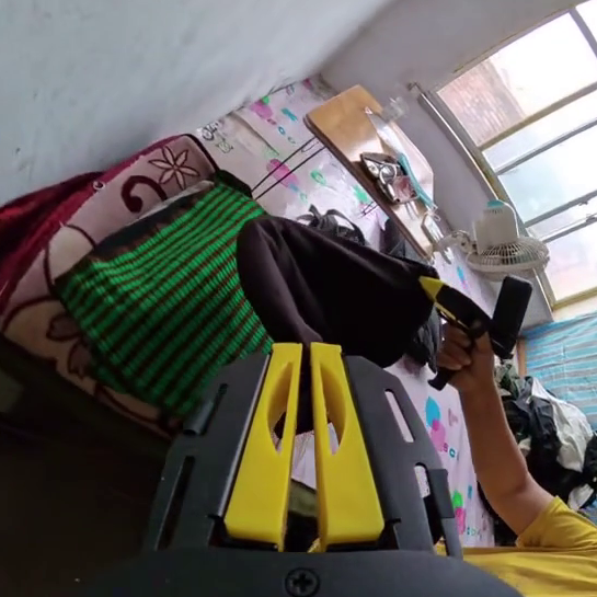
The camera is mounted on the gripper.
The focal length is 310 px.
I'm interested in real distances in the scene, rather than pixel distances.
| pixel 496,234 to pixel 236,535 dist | 107.7 cm |
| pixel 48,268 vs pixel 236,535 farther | pixel 48,268 |
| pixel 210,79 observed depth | 80.8 cm |
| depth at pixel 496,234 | 87.0 cm |
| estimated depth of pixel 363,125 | 97.4 cm |
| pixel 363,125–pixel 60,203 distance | 92.3 cm |
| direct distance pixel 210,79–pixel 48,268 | 74.6 cm |
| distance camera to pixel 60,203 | 46.7 cm |
